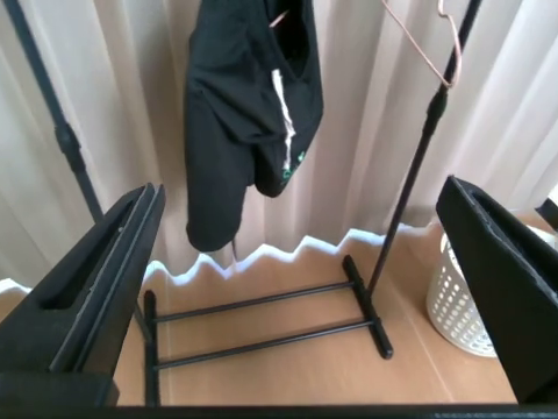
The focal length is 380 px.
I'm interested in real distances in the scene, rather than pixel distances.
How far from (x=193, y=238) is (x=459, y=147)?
1052 millimetres

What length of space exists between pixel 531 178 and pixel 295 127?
4.302 feet

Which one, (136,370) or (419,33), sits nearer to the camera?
(419,33)

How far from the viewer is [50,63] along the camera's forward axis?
82.4cm

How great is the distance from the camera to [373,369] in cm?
125.3

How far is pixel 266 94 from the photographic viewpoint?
60.2cm

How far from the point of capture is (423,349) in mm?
1306

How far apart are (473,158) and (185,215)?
106.0 cm

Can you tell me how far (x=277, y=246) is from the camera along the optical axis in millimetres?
1528

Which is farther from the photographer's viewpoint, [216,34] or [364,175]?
[364,175]

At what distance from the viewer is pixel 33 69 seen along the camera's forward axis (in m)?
0.55

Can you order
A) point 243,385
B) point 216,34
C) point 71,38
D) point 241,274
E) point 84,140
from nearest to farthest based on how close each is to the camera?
1. point 216,34
2. point 71,38
3. point 84,140
4. point 243,385
5. point 241,274

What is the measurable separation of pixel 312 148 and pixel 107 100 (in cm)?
60.6

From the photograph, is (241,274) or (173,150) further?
(241,274)

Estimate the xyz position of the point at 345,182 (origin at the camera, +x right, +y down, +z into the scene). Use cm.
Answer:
(22.5, -9.5, 131.3)

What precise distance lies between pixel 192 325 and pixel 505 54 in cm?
130.1

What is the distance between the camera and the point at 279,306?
140.2 centimetres

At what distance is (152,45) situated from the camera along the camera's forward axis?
32.70 inches

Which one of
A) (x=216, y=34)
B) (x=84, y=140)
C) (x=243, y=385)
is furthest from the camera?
(x=243, y=385)

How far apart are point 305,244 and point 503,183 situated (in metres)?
0.86

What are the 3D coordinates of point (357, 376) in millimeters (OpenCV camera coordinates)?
(251, 538, 1235)

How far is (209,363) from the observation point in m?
1.24

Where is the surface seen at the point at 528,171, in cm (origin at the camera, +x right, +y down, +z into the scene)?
(101.5, -15.5, 156.7)
